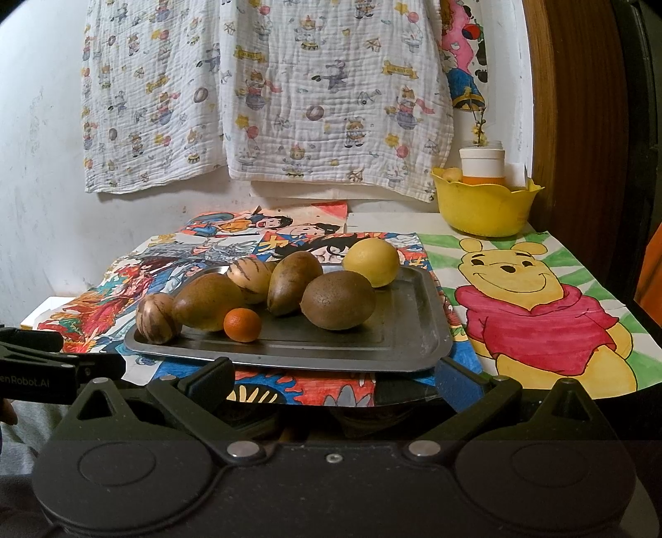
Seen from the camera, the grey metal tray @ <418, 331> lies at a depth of 10.3 inches.
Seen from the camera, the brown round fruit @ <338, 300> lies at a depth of 10.1 inches.
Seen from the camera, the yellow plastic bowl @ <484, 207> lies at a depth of 17.1 inches.
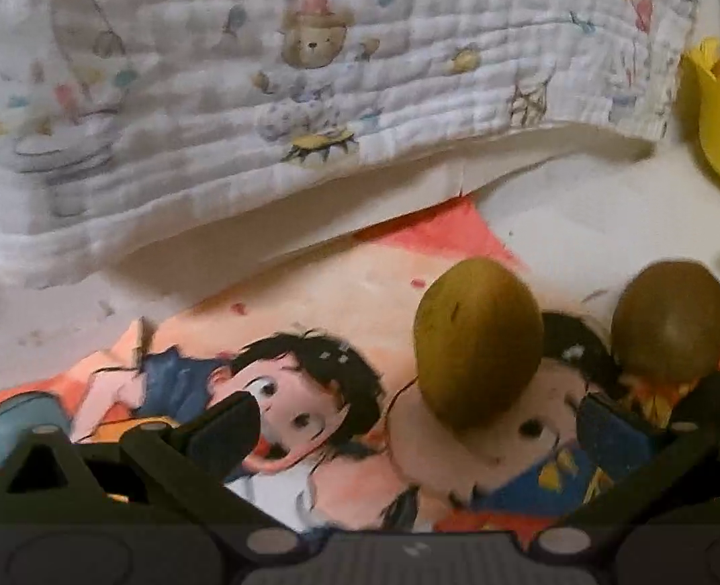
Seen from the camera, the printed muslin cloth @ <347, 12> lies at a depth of 6.9 inches.
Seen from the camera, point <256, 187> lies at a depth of 7.1 inches.
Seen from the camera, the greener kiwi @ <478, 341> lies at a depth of 7.0 inches.
